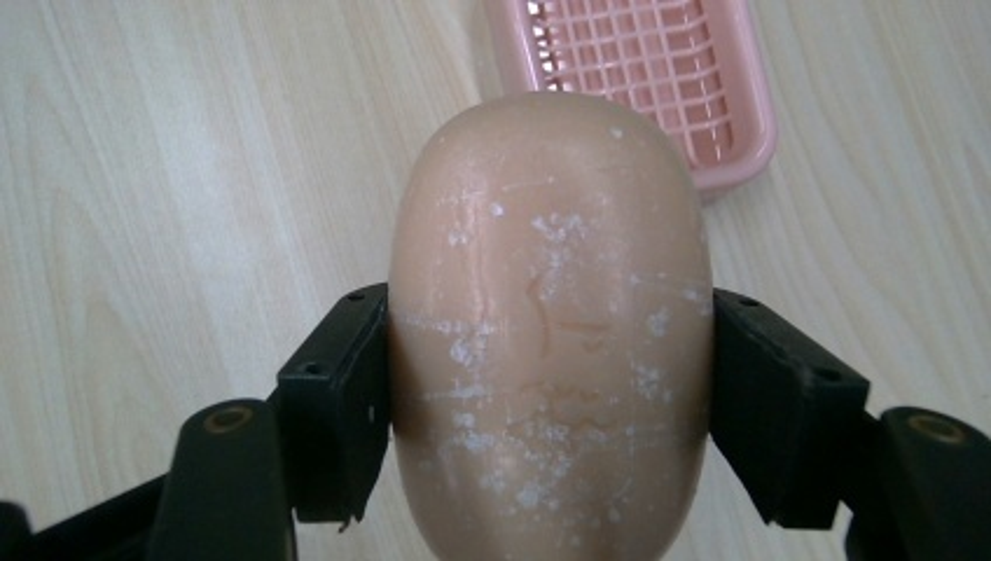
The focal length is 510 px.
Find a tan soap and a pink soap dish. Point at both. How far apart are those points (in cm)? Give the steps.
Tan soap: pixel (552, 276), depth ≈ 7.1 cm
Pink soap dish: pixel (662, 54), depth ≈ 19.1 cm
Difference across the image ≈ 10.1 cm
Depth difference = 19.1 − 7.1 = 12.0 cm
Distance = √(difference across the image² + depth difference²) = √(10.1² + 12.0²) = 15.7 cm
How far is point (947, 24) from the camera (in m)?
0.219
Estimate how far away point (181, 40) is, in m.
0.194
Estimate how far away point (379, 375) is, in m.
0.080
